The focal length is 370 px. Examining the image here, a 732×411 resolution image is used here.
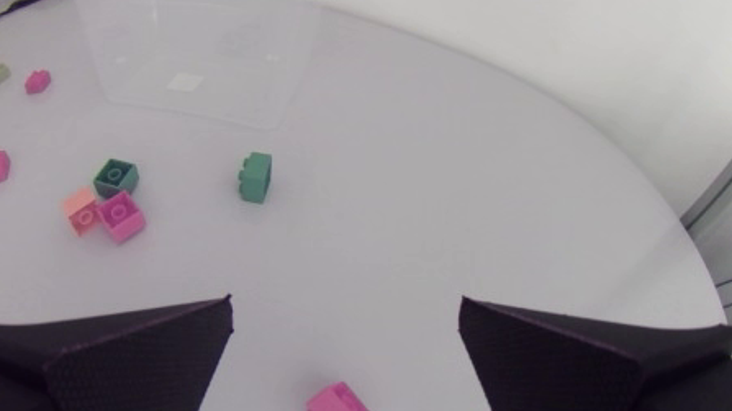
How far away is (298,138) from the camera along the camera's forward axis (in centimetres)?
38.8

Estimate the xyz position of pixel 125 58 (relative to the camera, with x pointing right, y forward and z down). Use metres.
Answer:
(-0.265, 0.327, -0.166)

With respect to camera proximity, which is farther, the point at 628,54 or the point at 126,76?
the point at 628,54

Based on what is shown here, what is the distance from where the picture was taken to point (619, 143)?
679 mm

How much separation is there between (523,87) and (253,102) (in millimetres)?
503

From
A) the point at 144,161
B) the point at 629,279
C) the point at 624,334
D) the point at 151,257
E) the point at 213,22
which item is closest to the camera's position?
the point at 624,334

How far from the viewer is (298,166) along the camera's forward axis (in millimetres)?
361

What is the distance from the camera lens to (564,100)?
2.196ft

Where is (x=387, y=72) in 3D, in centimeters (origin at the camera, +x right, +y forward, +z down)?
(3.3, 53.3, -19.8)

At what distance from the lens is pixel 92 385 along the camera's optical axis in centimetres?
4.1

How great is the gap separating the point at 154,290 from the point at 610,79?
0.805 m

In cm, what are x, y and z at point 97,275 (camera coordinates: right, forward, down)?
(-21.0, 23.3, 5.5)

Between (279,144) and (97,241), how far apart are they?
204 mm

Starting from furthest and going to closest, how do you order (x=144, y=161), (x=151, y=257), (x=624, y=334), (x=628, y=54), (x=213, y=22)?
(x=628, y=54)
(x=144, y=161)
(x=213, y=22)
(x=151, y=257)
(x=624, y=334)

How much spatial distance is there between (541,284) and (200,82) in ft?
1.329

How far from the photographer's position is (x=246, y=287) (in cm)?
26.4

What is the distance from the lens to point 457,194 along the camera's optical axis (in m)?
0.386

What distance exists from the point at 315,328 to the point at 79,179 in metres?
0.271

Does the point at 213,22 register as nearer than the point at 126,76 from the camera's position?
Yes

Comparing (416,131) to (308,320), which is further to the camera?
(416,131)

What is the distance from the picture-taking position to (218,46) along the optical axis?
0.317 metres

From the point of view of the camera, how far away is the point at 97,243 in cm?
25.1

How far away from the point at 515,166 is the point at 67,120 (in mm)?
560
